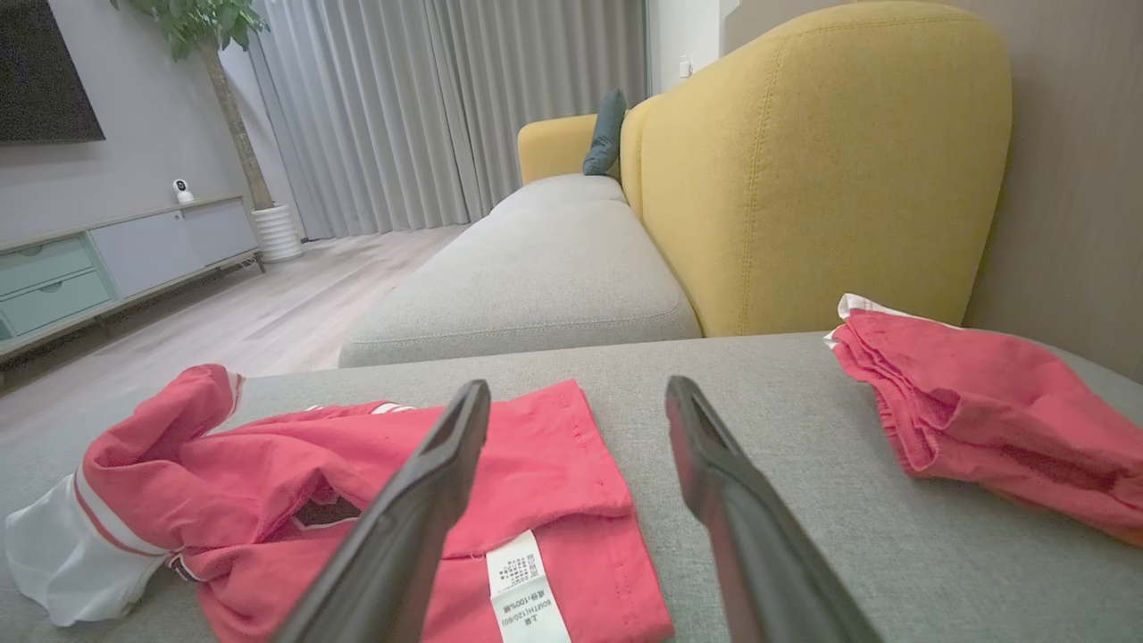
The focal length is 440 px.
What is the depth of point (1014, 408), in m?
0.197
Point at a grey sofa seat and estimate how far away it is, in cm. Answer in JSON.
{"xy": [545, 267], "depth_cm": 76.8}
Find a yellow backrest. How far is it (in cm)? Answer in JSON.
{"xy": [805, 160], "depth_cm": 46.7}
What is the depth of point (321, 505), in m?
0.240
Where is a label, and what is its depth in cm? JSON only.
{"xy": [526, 584], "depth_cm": 19.0}
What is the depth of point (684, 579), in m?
0.202
